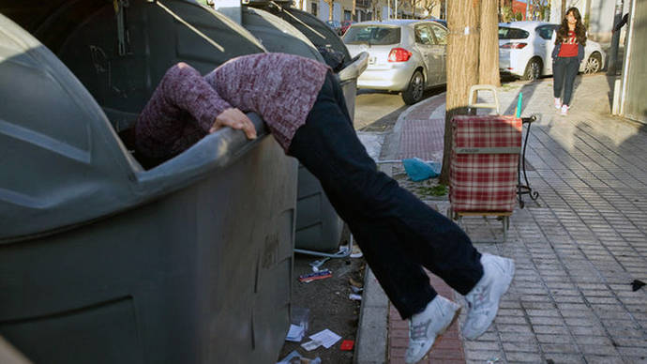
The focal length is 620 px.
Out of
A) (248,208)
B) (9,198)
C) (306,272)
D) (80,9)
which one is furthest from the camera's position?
(306,272)

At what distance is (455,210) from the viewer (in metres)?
4.78

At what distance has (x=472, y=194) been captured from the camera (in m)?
4.70

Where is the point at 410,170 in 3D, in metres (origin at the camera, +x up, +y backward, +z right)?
(0.12, -6.54, 0.91)

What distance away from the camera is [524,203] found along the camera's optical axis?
566 centimetres

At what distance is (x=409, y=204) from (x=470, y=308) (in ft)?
1.74

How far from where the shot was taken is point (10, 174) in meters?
1.54

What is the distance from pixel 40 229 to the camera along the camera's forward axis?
60.4 inches

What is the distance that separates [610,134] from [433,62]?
5.12 meters

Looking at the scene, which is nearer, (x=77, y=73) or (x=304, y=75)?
(x=304, y=75)

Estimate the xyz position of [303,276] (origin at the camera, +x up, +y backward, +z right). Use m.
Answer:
(-0.67, -4.45, -0.14)

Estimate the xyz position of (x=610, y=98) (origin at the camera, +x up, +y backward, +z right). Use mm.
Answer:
(1645, -12219, 5633)

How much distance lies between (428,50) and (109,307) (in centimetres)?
1218

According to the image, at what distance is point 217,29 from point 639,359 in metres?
2.95

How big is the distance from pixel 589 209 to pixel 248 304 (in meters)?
4.09

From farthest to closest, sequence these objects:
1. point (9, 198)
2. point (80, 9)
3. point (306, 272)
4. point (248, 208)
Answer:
1. point (306, 272)
2. point (80, 9)
3. point (248, 208)
4. point (9, 198)

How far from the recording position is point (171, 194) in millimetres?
1649

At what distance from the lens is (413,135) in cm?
905

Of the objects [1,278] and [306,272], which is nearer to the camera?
[1,278]

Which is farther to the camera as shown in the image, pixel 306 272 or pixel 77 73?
pixel 306 272

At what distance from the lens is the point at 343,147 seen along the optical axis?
88.8 inches

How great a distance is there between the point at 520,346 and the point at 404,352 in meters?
0.59

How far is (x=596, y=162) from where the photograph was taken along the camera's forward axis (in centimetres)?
725
